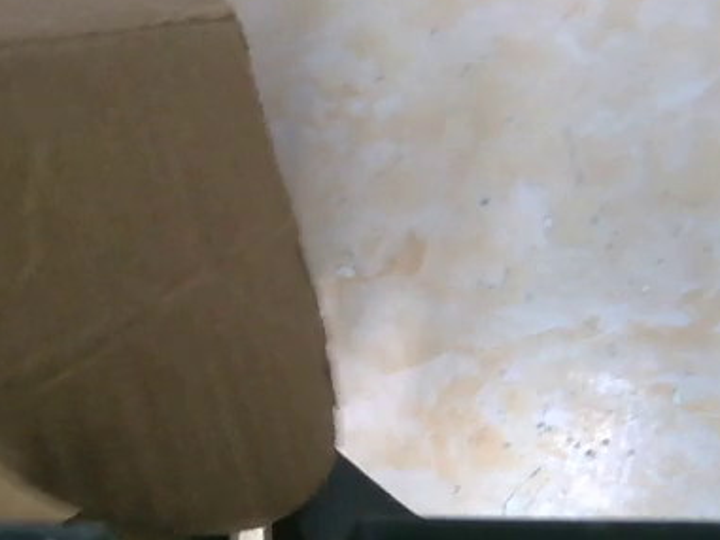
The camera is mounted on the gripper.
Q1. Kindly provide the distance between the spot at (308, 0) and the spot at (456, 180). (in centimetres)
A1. ~10.2 cm

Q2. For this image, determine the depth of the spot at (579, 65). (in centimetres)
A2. ~31.7 cm

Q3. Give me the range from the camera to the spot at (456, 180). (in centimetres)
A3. ~31.7 cm

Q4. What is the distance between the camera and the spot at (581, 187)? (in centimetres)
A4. ~31.3 cm

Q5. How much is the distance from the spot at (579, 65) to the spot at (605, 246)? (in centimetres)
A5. ~7.4 cm

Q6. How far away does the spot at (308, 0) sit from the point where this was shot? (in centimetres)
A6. ~32.9 cm

